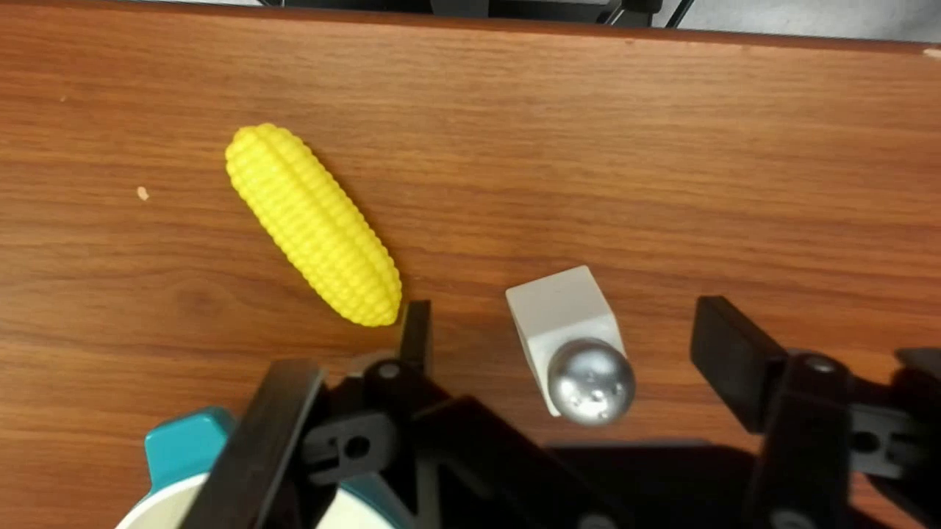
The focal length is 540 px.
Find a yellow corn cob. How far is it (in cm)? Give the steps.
Position in the image: (316, 228)
Edge pixels: (240, 128), (393, 323)
Apparent size = sqrt((393 - 240)^2 + (323 - 128)^2) = 248 px
Physical size: about 9.4 cm
Depth = focal length * physical size / apparent size = 540 * 9.4 / 248 = 20.5 cm
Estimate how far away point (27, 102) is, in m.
0.234
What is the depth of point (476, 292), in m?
0.248
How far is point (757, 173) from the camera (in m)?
0.233
